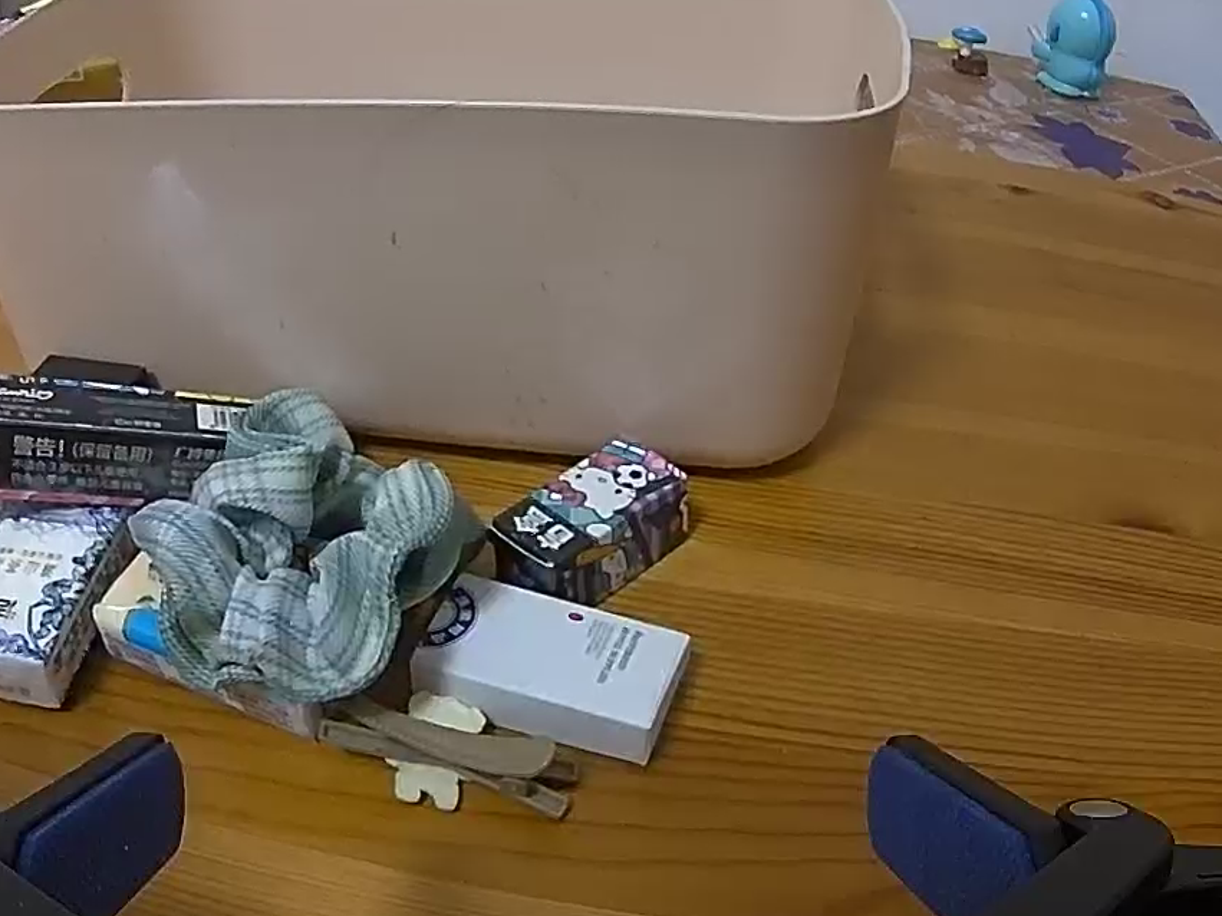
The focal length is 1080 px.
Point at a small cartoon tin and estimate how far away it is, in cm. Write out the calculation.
Position in the image: (592, 517)
Edges: (511, 584), (681, 471)
Size in pixels = √((681 − 511)² + (584 − 471)²) = 204 px
True size ≈ 5.4 cm
Depth = focal length × true size ÷ size in pixels = 1080 × 5.4 ÷ 204 = 28.6 cm
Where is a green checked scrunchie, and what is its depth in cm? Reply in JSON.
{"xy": [290, 567], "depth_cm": 23.6}
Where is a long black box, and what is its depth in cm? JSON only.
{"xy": [61, 431], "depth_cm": 26.3}
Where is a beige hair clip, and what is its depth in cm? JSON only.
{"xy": [463, 754], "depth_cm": 23.4}
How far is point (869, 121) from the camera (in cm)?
23.4
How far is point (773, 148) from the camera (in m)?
0.233
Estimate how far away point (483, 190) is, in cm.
25.0
